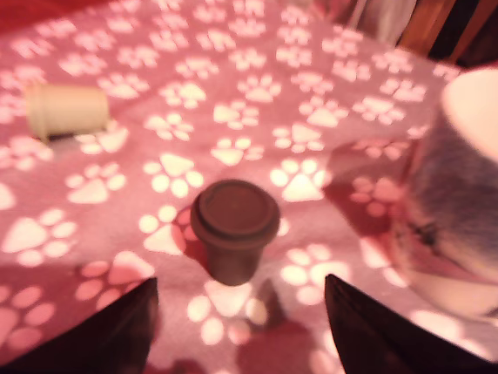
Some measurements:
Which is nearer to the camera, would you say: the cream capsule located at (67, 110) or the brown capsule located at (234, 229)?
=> brown capsule
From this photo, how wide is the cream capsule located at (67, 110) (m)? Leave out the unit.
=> 0.029
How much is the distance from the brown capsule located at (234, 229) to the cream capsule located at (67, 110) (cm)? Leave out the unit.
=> 13.8
